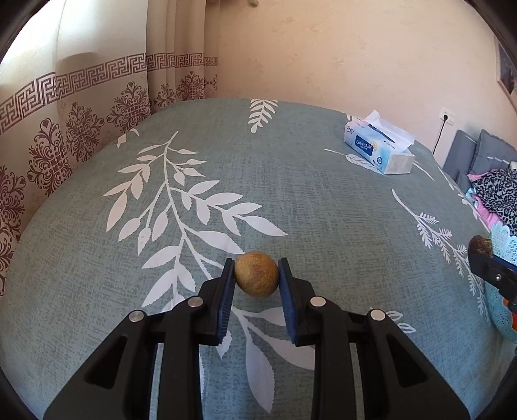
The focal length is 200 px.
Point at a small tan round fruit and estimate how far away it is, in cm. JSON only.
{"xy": [256, 274], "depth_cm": 10.5}
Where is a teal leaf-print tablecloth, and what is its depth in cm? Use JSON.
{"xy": [291, 194], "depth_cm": 21.9}
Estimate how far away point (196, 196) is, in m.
0.205
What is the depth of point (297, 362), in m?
0.101
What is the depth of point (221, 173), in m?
0.237
